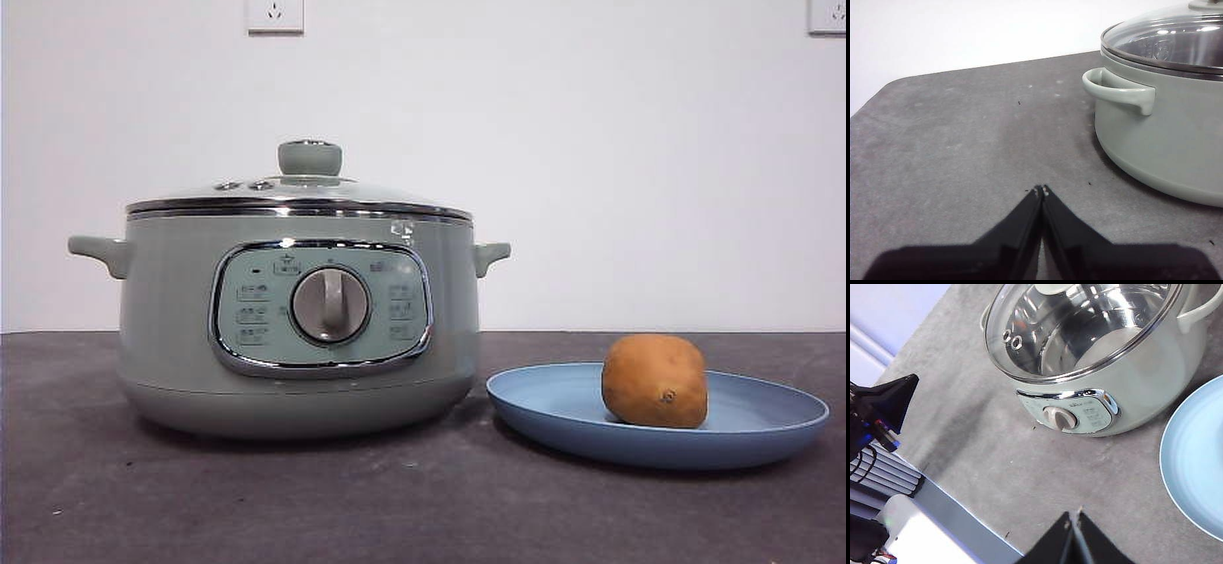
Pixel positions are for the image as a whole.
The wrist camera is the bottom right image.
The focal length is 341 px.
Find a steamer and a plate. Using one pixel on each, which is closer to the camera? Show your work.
Steamer: at (1128, 372), depth ≈ 33.2 cm
Plate: at (1203, 477), depth ≈ 36.5 cm
Compare the depths: 33.2 < 36.5
Closer to the camera: steamer
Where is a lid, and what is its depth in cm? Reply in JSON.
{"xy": [1083, 319], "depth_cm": 47.3}
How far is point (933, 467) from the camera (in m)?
0.564
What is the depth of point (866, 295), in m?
1.223
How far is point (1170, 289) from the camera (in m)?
0.320
